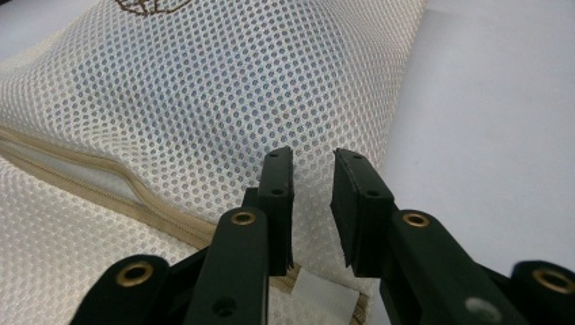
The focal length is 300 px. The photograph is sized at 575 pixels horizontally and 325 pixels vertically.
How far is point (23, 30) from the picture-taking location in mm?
278

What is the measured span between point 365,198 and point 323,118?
0.057 metres

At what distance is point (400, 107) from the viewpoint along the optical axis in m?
0.191

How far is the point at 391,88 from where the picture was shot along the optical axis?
0.164m

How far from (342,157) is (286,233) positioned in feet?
0.109

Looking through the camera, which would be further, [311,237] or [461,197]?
[461,197]

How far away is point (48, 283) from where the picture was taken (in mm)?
127

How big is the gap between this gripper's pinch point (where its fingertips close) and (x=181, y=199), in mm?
57

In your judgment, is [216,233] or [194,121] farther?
[194,121]

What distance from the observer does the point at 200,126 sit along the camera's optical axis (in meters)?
0.134

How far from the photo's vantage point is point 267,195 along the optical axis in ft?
0.250

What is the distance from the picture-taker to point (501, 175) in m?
0.158

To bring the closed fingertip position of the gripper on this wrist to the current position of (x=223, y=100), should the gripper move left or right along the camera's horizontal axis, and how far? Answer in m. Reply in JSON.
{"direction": "left", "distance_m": 0.038}

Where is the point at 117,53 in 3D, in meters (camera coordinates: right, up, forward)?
(-0.094, 0.060, 0.161)

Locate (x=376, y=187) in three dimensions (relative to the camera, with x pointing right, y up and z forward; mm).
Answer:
(24, -7, 78)

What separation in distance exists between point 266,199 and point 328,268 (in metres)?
0.043

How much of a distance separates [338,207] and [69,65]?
0.567ft

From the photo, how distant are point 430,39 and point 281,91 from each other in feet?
0.562

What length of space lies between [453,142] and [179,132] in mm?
152

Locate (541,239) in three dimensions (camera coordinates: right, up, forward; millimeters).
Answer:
(119, -36, 137)

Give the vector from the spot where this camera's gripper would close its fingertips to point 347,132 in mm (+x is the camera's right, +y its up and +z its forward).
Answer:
(16, 19, 10)

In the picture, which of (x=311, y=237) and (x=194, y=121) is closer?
(x=311, y=237)

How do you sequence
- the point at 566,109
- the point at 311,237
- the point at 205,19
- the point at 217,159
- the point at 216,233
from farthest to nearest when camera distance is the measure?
the point at 566,109
the point at 205,19
the point at 217,159
the point at 311,237
the point at 216,233

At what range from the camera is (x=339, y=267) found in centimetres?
10.2

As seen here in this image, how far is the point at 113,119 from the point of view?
155mm

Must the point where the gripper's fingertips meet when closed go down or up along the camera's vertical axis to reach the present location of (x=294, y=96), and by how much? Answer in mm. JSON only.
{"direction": "up", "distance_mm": 35}

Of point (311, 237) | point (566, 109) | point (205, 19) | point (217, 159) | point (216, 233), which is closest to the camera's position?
point (216, 233)
